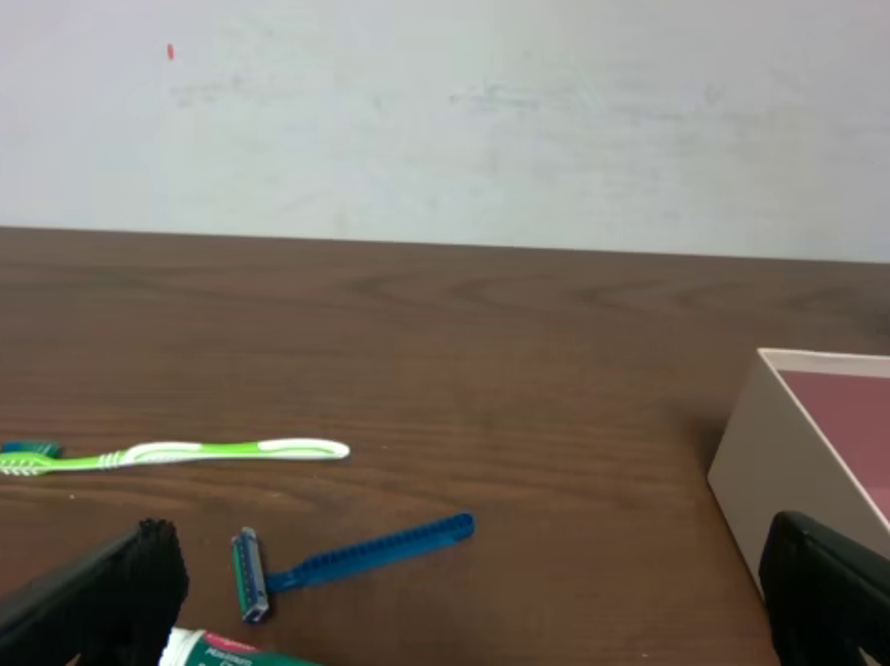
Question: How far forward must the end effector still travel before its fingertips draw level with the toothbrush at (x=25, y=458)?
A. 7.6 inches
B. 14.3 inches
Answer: A. 7.6 inches

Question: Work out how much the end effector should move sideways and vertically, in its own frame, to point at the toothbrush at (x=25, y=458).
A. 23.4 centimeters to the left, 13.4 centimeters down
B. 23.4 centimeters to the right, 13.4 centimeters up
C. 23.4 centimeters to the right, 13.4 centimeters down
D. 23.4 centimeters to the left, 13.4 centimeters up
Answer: A. 23.4 centimeters to the left, 13.4 centimeters down

